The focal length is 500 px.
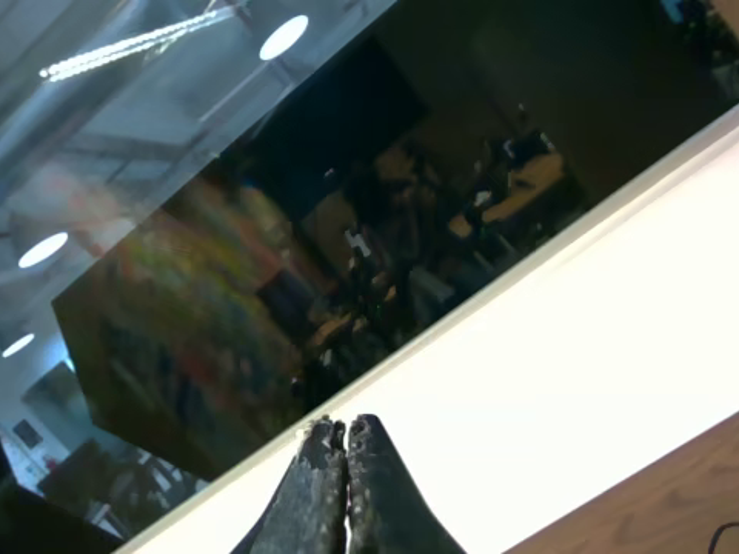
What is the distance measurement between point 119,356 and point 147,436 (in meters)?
0.156

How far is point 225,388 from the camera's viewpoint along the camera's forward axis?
2.828 ft

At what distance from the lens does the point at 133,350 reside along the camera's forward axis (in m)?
0.858

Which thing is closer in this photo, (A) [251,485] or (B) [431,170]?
(B) [431,170]

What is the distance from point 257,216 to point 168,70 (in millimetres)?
268

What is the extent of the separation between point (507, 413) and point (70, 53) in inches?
35.25

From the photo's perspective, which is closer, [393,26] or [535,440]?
[393,26]

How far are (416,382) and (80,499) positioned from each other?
0.674m

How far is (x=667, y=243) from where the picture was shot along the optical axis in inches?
30.08

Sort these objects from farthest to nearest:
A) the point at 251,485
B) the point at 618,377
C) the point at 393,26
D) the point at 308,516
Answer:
the point at 251,485 > the point at 618,377 > the point at 393,26 > the point at 308,516

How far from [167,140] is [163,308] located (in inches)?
11.15

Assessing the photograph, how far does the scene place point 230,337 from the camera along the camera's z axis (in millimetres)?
846

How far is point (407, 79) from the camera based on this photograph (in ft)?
2.490

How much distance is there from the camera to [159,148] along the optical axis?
788mm

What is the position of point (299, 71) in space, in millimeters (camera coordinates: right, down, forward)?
(-109, -318, 764)

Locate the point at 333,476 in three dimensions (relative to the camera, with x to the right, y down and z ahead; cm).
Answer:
(-0.5, 2.9, 7.2)

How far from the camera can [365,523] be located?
6.1cm

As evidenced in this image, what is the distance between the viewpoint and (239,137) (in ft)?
2.574

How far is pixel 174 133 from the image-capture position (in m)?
0.783

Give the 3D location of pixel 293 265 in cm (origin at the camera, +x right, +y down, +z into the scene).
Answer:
(-12.7, -1.9, 81.9)

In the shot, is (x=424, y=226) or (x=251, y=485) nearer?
(x=424, y=226)

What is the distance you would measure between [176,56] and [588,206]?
0.679m

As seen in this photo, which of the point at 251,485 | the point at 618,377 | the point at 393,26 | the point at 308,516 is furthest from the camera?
the point at 251,485
